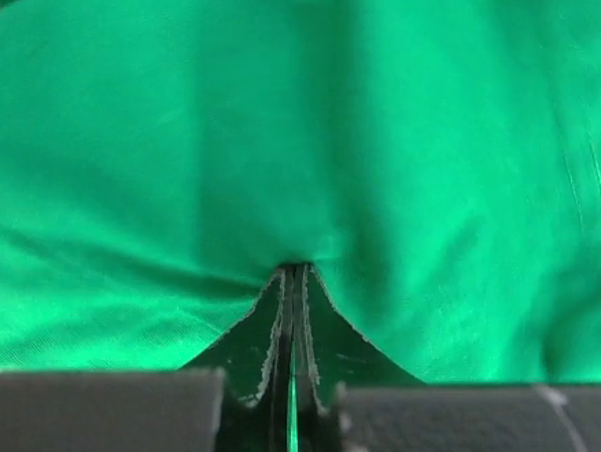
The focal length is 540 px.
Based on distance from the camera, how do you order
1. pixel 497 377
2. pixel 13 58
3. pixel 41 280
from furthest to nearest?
pixel 497 377 > pixel 41 280 > pixel 13 58

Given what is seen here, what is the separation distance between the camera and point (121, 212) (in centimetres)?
13.5

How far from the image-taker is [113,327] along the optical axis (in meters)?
0.152

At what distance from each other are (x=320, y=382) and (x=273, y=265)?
0.077m

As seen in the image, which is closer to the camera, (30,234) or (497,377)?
(30,234)

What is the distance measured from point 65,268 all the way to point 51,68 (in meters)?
0.051

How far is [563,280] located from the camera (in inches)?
6.34

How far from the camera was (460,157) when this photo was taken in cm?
13.9

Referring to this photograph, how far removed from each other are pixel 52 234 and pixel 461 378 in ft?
0.408

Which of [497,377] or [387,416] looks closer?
[387,416]

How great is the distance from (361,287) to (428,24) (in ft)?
0.237

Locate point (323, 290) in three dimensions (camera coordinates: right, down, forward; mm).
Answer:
(5, 14, 122)

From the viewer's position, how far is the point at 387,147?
0.134 m

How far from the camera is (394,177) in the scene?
0.454ft

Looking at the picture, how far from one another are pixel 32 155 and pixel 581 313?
160mm

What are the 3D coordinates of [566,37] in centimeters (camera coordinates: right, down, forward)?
(6.3, -4.5, 12.5)

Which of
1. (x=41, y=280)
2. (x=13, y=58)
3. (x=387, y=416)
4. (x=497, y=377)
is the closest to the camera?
(x=387, y=416)

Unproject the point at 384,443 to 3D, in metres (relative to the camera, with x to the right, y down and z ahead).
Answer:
(0.005, 0.013, 0.032)

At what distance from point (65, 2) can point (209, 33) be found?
31 mm

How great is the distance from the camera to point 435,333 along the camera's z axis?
0.160 m

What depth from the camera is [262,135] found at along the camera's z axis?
0.133 metres

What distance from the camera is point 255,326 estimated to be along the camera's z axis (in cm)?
9.9

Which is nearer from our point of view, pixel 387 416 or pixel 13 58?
pixel 387 416
